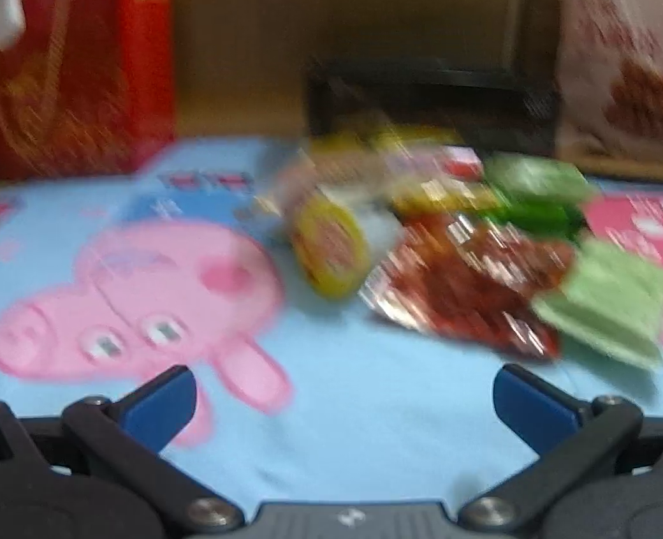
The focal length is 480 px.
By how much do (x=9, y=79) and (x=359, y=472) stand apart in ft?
1.370

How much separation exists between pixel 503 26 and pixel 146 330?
1.514 ft

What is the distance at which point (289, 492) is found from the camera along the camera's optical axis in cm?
13.4

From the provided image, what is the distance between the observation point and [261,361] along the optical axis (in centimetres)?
18.2

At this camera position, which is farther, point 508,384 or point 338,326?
point 338,326

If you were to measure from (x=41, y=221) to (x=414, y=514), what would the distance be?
12.75 inches

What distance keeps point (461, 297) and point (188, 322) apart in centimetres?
12.0

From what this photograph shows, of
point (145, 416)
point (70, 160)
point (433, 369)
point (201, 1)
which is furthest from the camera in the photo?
point (201, 1)

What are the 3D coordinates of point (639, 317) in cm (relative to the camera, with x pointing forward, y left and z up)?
(16.9, -12.9, -2.1)

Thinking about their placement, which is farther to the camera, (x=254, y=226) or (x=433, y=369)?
(x=254, y=226)

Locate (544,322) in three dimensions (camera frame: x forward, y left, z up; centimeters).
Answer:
(19.0, -9.1, -2.3)

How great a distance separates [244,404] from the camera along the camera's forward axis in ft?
0.537

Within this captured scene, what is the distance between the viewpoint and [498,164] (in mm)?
284

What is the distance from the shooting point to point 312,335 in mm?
198

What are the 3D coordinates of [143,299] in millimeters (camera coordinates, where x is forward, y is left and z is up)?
(215, 90, -15)

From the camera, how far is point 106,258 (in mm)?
247

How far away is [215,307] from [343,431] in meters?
0.089

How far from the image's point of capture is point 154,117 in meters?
0.395

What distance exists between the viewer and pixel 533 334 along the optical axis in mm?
187

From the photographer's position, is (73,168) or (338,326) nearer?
(338,326)

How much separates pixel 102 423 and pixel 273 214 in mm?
186

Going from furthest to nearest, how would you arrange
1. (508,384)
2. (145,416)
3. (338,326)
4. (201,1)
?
(201,1)
(338,326)
(508,384)
(145,416)

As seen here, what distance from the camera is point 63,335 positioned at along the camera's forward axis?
0.190 metres
